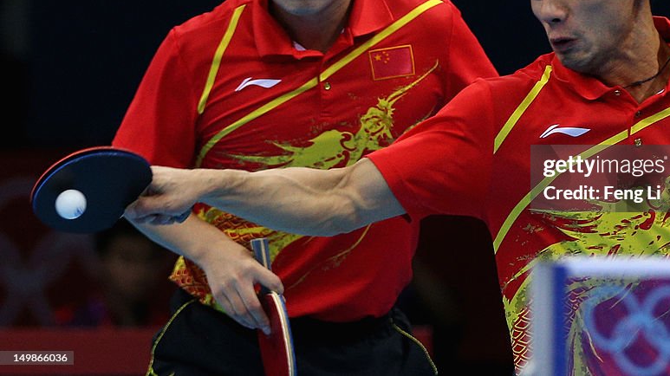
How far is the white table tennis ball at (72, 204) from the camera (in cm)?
624.6
